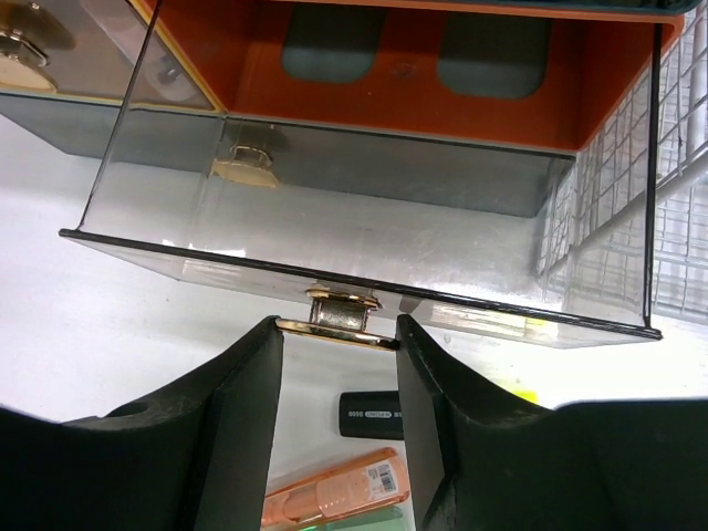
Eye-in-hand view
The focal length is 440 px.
distance from camera to the point at (x=586, y=383) (cm)? Roughly is fine.

23 cm

Pick the farther one: the point at (x=294, y=68) or the point at (x=420, y=437).

the point at (x=294, y=68)

Do you think the point at (x=72, y=17) or the point at (x=350, y=324) is closer to the camera?

the point at (x=350, y=324)

Looking at this photo, what's the depth of the point at (x=431, y=84) (cm)? Roughly is fine.

19 cm

If I'm looking through this camera, how far away is the point at (x=618, y=440) (cm)? Roughly is fine.

3 cm

